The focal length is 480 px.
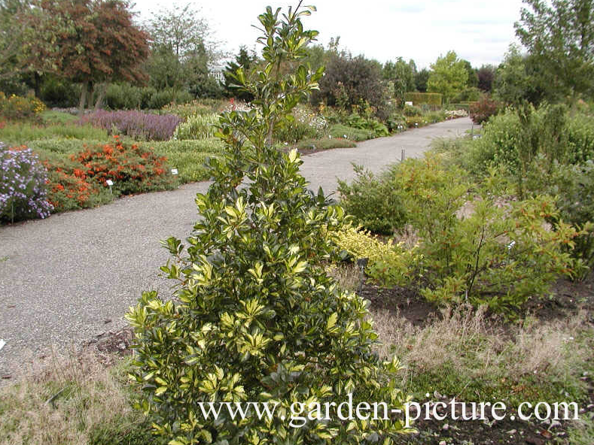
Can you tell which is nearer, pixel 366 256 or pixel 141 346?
pixel 141 346

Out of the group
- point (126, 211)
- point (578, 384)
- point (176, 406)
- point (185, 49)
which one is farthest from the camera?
point (185, 49)

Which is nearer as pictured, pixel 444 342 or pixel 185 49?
pixel 444 342

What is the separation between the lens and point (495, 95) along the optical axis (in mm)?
22657

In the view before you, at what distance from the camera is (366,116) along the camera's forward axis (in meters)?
21.1

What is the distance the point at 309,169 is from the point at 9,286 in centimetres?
752

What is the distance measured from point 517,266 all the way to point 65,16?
63.6ft

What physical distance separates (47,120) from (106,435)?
1582 cm

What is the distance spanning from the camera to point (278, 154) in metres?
2.16

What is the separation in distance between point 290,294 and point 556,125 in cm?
657

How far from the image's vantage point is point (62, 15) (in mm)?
18382

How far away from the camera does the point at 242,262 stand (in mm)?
2000

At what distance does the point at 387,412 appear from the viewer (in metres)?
2.14

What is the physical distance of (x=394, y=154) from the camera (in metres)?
14.4

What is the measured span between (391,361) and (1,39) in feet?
65.1

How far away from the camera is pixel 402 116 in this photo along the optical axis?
79.7 ft

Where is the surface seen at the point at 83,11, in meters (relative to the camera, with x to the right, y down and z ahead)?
(-8.23, -8.13, 18.52)

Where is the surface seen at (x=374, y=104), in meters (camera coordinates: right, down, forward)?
(3.47, -5.30, 21.46)

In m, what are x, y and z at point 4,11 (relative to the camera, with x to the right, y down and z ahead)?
(-10.46, -7.55, 17.20)

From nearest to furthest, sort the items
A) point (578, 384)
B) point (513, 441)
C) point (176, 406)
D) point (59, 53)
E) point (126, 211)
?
point (176, 406) → point (513, 441) → point (578, 384) → point (126, 211) → point (59, 53)

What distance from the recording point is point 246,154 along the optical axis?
2.16 m

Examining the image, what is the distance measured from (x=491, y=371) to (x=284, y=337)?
1.73 metres

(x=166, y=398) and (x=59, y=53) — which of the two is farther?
(x=59, y=53)
